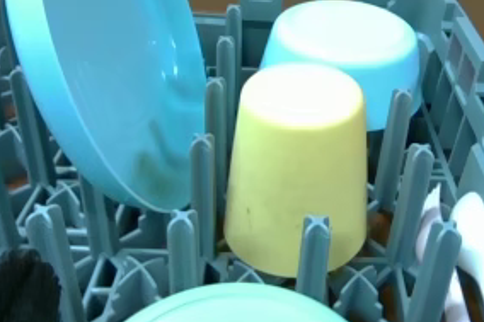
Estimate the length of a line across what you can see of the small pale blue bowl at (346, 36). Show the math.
Physical span ≈ 10.4 cm
Opposite edges: (282, 13), (418, 94)
Apparent span = sqrt((418 - 282)^2 + (94 - 13)^2) = 158 px
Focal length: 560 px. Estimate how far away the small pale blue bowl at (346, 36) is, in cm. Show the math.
Depth = focal length * physical span / apparent span = 560 * 10.4 / 158 = 36.9 cm
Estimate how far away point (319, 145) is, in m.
0.233
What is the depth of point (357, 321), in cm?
27.3
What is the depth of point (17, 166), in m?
0.344
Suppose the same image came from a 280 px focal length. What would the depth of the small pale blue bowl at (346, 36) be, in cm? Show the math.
Depth = focal length * physical span / apparent span = 280 * 10.4 / 158 = 18.4 cm
